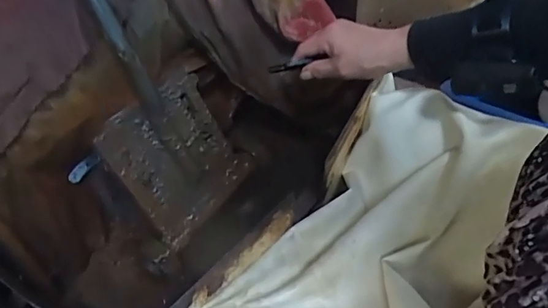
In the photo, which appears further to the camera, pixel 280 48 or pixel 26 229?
pixel 280 48

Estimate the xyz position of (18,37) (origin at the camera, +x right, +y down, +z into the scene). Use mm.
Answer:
(-227, -104, 416)

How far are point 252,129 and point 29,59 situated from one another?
0.363m

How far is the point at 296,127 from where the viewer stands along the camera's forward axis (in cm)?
74.0

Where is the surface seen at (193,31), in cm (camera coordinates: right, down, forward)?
(-9.8, -14.9, 57.3)

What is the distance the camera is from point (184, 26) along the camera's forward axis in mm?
560

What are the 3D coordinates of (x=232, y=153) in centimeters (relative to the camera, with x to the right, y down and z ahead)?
(-5.8, -0.1, 66.2)

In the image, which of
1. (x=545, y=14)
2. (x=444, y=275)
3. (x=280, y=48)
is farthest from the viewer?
(x=280, y=48)

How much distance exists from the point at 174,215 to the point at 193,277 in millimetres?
84

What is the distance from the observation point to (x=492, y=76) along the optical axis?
437 millimetres

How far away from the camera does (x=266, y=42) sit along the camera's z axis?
64.5cm

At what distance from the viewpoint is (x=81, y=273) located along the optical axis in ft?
2.082

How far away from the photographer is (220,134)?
63.8cm

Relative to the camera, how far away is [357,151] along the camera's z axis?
55.5 cm

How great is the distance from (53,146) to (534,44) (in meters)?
0.475

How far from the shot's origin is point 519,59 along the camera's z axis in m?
0.425

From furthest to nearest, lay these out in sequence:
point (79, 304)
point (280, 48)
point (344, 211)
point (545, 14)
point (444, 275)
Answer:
point (280, 48) → point (79, 304) → point (344, 211) → point (444, 275) → point (545, 14)

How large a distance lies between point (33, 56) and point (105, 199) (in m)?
0.253

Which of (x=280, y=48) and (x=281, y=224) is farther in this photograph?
(x=280, y=48)

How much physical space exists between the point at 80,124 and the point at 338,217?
11.42 inches

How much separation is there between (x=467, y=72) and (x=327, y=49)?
5.94 inches

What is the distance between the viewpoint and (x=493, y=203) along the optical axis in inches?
18.33
